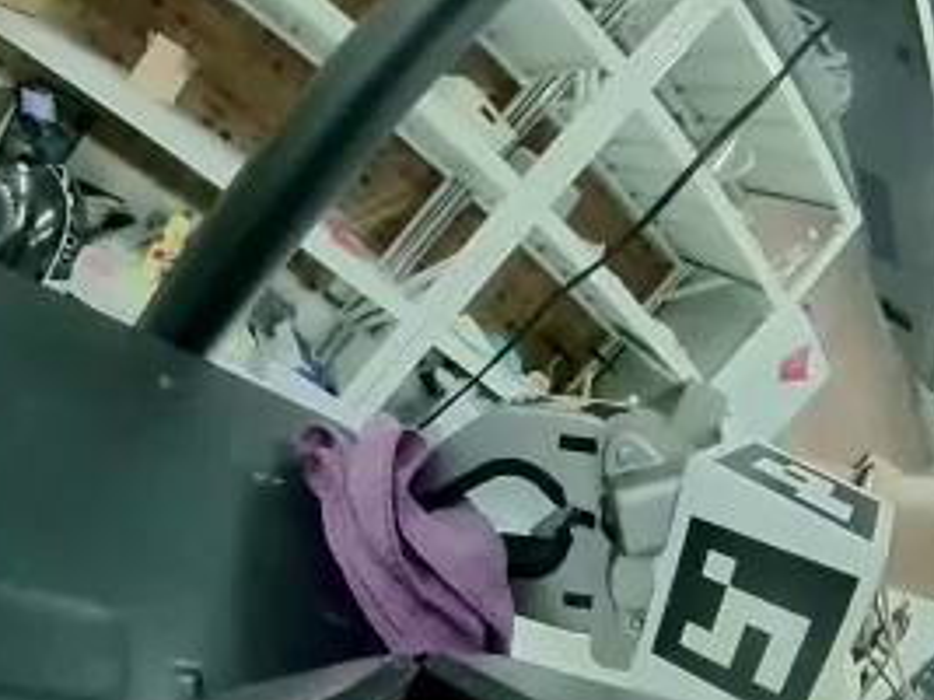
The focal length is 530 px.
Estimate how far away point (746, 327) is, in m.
1.721
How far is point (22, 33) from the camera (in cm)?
89.2
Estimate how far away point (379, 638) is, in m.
0.214
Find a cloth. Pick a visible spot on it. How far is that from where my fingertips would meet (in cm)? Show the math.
Where the fingertips would meet: pixel (439, 644), depth ≈ 11.0 cm
Cloth: pixel (400, 540), depth ≈ 21.7 cm
Forward = object depth - fingertip depth = 21.7 - 11.0 = 10.7 cm
Right of the fingertips ≈ -0.9 cm
Down from the fingertips ≈ 0.5 cm
Straight-line distance = √(forward² + right² + down²) = √(10.7² + (-0.9)² + 0.5²) = 10.7 cm
